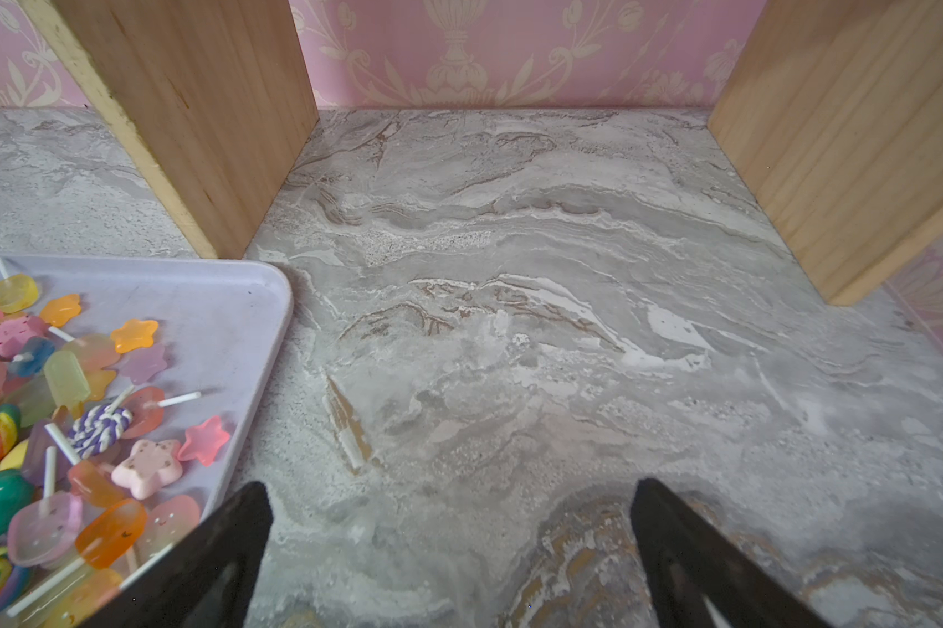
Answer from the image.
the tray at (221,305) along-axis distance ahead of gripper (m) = 0.14
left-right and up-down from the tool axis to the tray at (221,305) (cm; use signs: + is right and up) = -14, -2
